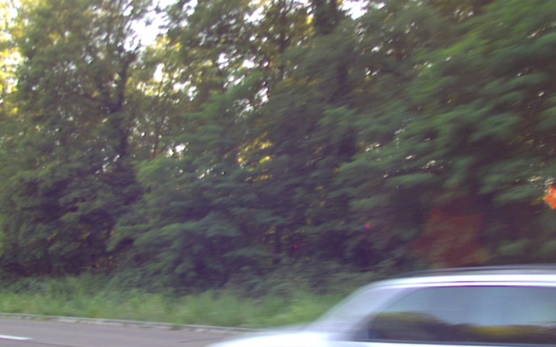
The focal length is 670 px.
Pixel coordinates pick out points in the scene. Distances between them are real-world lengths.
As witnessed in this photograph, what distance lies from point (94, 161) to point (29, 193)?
4808mm

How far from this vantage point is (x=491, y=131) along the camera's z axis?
51.9 ft

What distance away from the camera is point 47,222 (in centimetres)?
3316

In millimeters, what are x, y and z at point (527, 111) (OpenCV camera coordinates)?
(6176, -1429, 17770)

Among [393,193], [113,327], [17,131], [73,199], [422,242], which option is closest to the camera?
[113,327]

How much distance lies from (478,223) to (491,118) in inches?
145

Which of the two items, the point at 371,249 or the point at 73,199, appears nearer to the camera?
the point at 371,249

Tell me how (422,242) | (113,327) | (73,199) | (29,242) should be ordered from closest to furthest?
1. (113,327)
2. (422,242)
3. (73,199)
4. (29,242)

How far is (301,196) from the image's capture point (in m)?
22.8

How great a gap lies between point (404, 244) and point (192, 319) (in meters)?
7.45

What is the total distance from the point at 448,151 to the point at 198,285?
10.9 m

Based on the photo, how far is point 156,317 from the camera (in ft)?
56.7

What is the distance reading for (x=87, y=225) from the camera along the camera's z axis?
28.7 meters

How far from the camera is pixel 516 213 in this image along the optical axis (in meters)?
18.2

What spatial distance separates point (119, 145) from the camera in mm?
29881

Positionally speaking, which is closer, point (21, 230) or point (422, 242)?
point (422, 242)

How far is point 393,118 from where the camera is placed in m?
19.3

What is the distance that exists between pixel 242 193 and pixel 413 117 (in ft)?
21.7

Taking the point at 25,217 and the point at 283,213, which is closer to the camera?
the point at 283,213

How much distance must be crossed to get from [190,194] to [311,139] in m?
4.93

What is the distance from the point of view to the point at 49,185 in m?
27.9

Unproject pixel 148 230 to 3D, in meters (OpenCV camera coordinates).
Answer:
(-4.87, 2.07, 24.65)

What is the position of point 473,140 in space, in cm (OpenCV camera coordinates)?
(445, -69, 1616)
